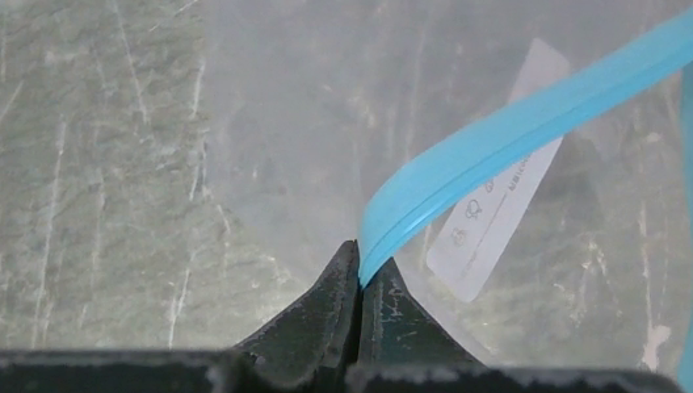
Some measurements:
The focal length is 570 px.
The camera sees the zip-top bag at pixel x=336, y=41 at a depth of 0.354 m.
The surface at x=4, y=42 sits 0.401 m from the camera.
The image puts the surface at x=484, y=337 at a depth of 0.371 m.
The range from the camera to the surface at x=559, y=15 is 0.325 m.
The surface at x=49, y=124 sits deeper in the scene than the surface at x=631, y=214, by 0.069 m.
